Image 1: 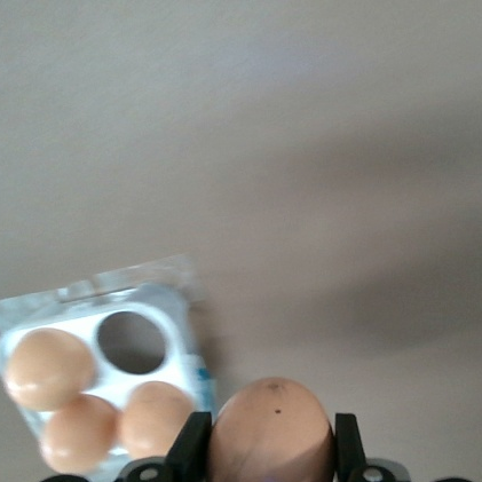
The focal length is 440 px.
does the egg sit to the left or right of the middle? Left.
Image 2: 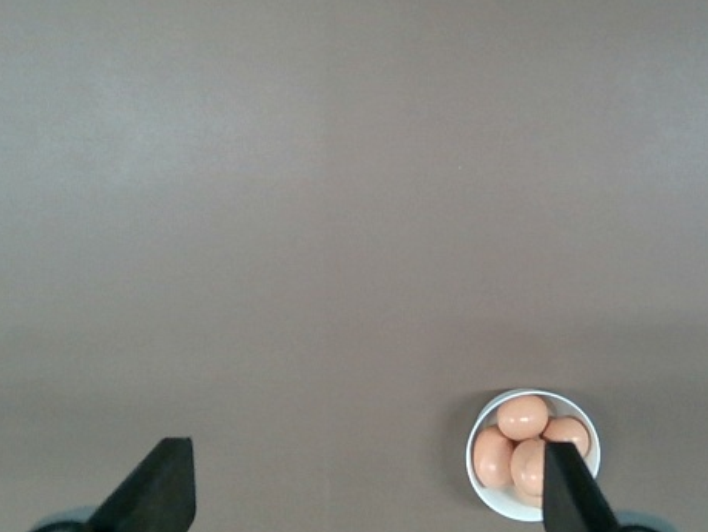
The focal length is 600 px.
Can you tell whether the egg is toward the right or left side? Right.
